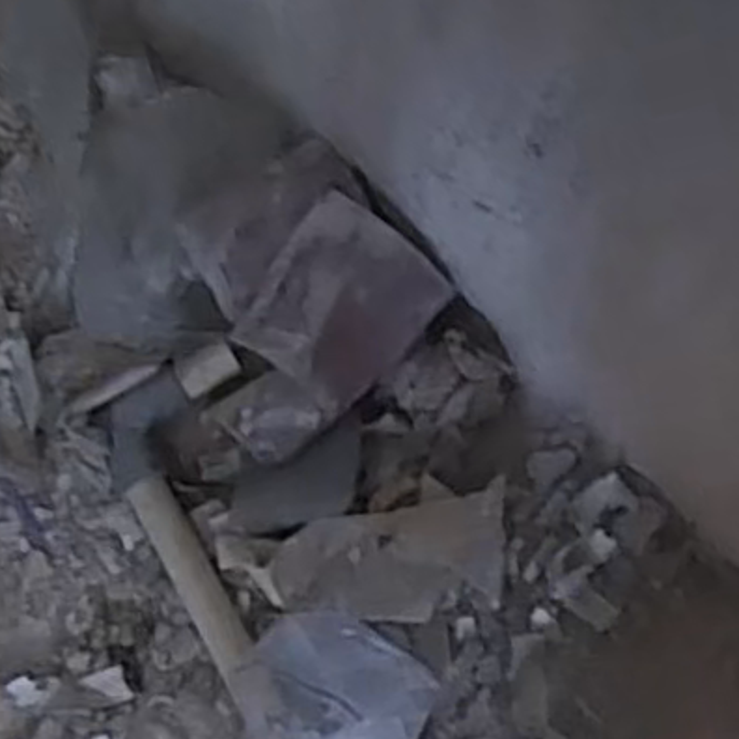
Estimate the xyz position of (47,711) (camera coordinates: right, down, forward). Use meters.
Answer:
(-0.170, 0.181, 0.668)

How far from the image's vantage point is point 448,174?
22.50 inches

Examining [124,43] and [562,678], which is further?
[124,43]

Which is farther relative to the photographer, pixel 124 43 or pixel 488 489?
pixel 124 43

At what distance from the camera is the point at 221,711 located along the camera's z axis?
2.172 feet

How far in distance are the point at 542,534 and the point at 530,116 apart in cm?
30.1

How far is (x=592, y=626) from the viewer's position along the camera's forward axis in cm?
67.8

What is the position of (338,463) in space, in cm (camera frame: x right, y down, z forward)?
(-1.7, 5.2, 69.0)

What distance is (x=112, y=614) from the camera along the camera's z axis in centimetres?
68.9

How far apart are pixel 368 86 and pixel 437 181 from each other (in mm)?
55

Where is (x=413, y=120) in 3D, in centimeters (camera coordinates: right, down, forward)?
(2.0, -11.2, 56.2)

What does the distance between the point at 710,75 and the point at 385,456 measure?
0.385 meters

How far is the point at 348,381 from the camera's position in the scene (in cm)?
66.1

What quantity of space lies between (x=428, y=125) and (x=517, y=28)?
131 millimetres

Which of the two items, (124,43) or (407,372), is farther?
(124,43)

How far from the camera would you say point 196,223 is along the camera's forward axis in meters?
0.664

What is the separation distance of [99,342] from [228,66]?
179 mm

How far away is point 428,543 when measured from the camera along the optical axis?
0.667m

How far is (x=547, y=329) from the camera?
634 millimetres

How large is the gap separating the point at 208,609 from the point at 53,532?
101mm

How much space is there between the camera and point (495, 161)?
51.6 cm
